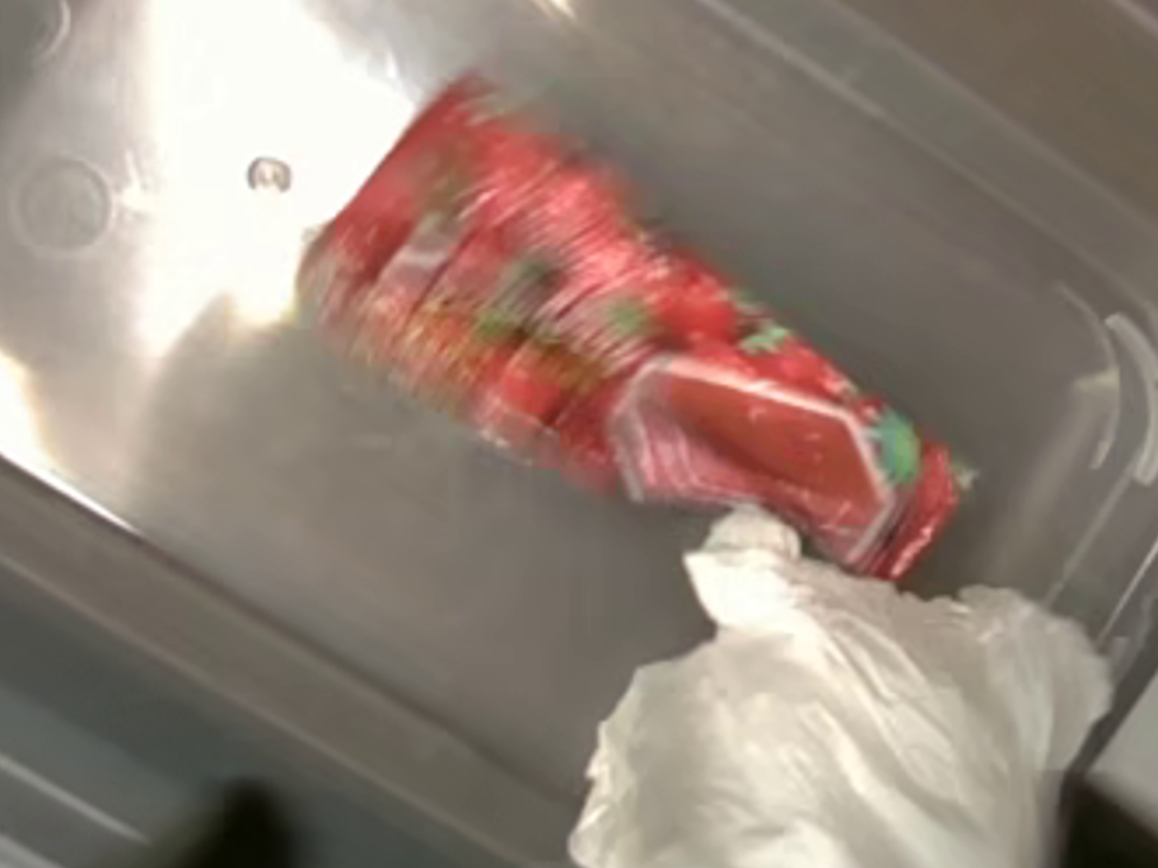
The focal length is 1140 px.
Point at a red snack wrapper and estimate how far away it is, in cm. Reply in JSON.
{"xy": [599, 323], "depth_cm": 22.8}
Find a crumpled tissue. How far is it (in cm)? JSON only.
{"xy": [830, 761], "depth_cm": 20.3}
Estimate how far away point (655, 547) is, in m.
0.253
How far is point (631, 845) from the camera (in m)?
0.209
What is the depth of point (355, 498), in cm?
24.8
